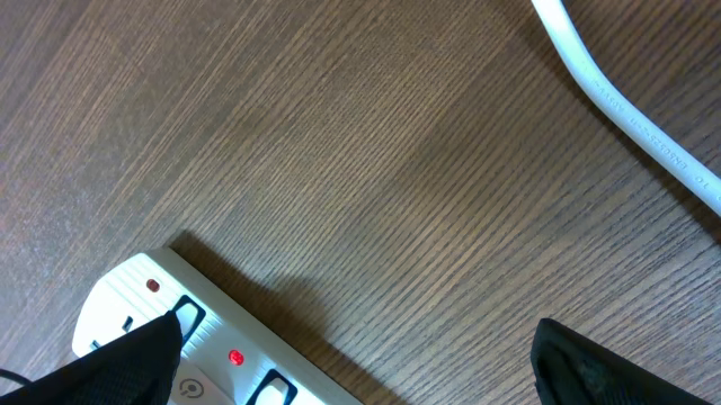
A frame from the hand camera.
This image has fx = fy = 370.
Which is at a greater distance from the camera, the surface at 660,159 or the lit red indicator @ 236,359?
That would be the lit red indicator @ 236,359.

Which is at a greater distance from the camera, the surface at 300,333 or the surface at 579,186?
That would be the surface at 300,333.

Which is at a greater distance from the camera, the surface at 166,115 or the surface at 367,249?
That would be the surface at 166,115.

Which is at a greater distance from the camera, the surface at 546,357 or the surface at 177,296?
That would be the surface at 177,296.

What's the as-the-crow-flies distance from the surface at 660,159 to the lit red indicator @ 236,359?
That's roughly 7.0in.

